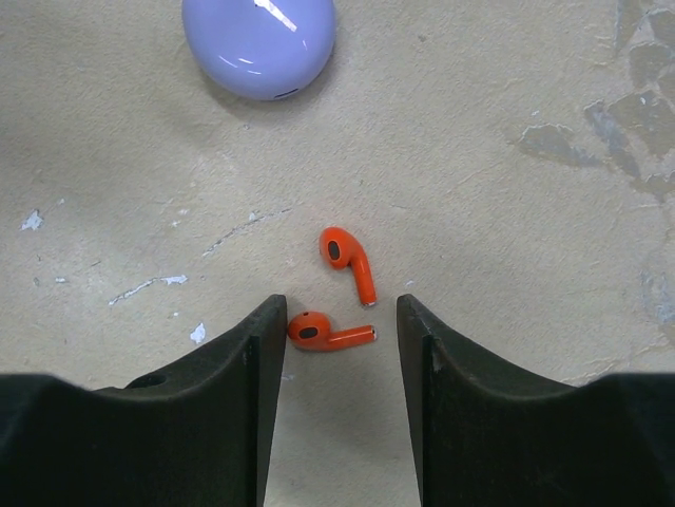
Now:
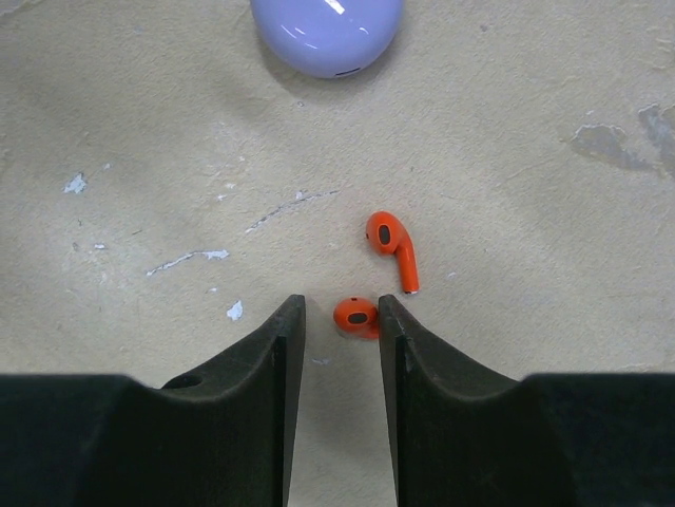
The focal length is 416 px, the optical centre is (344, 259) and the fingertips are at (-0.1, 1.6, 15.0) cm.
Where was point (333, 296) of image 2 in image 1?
[294, 312]
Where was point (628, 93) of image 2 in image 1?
[571, 91]
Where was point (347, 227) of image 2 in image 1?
[301, 244]
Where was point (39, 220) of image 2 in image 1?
[1, 258]
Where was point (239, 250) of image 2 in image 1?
[198, 274]
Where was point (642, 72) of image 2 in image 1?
[584, 69]
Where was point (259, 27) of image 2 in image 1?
[197, 58]
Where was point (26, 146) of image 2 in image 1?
out of view
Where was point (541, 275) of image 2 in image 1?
[499, 277]
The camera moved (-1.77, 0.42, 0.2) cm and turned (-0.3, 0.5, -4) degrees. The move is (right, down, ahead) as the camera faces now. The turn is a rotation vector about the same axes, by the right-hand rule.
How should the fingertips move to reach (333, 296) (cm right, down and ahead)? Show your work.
Match in image 1: (294, 312)
Lens distortion: small
With the camera's turn undone = (294, 312) rotated by (0.3, -0.5, 4) degrees = (287, 306)
Shift in x = 287 - 333 = -46 px
Pixels from centre = 287 - 344 = -57 px
Depth = (focal length * move right - pixels from centre * move ahead) / shift = (416 * (-1.77) - (-57) * 0.2) / (-46) = (-736.32 - (-11.4)) / (-46) = -724.92 / (-46) = 15.8 cm
Right of the camera = (x - centre x) * depth / focal length = (333 - 344) * 15.8 / 416 = -0.4 cm
Down from the camera = (y - centre y) * depth / focal length = (296 - 259) * 15.8 / 416 = 1.4 cm
From the fingertips = (right, down, depth) - fingertips = (-0.4, 1.4, 15.8) - (-0.1, 1.6, 15.0) = (-0.3, -0.2, 0.8) cm
Would closing now pinch that exact spot? maybe
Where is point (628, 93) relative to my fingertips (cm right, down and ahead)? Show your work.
Match in image 1: (571, 91)
Lens distortion: small
With the camera's turn undone = (571, 91) rotated by (0.3, -0.5, 4) degrees = (578, 105)
Shift in x = 578 - 628 = -50 px
Pixels from centre = 578 - 344 = 234 px
Depth = (focal length * move right - pixels from centre * move ahead) / shift = (416 * (-1.77) - 234 * 0.2) / (-50) = (-736.32 - 46.8) / (-50) = -783.12 / (-50) = 15.7 cm
Right of the camera ~ 10.9 cm
Down from the camera ~ -6.3 cm
From the fingertips = (right, down, depth) - fingertips = (10.9, -6.3, 15.7) - (-0.1, 1.6, 15.0) = (11.0, -7.9, 0.7) cm
Would closing now pinch that exact spot? no
